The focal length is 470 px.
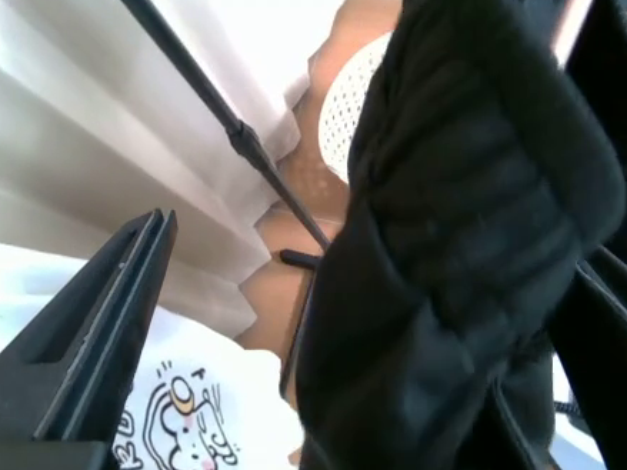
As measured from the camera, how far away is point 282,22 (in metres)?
1.179

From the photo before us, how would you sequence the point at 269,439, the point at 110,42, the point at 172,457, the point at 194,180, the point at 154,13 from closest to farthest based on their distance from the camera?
the point at 154,13 < the point at 172,457 < the point at 110,42 < the point at 269,439 < the point at 194,180

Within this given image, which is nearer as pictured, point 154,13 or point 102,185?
point 154,13

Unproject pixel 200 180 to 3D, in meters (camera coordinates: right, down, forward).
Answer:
(-0.241, -0.116, 1.004)

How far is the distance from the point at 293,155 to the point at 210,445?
1011mm

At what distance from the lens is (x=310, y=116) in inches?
59.29

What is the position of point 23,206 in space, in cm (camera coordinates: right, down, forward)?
(-40.1, -4.0, 64.3)

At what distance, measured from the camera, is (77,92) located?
629 mm

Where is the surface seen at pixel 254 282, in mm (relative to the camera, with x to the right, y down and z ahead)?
(-172, 138, 1379)

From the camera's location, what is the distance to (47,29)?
22.18 inches

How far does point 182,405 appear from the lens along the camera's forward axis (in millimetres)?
613

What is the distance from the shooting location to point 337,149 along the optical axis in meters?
1.201

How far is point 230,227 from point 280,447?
49.6 cm

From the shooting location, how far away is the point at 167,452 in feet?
1.787

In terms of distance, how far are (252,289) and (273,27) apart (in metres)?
0.705

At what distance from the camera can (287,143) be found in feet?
4.625

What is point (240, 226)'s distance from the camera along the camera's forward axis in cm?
117.7

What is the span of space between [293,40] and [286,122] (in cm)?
21.7

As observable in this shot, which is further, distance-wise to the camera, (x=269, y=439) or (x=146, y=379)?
(x=269, y=439)

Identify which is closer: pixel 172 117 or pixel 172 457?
pixel 172 457

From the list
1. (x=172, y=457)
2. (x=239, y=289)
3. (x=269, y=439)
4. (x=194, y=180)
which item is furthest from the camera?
(x=239, y=289)

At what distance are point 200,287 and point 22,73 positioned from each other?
2.071 feet

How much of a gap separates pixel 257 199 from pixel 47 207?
0.647 meters
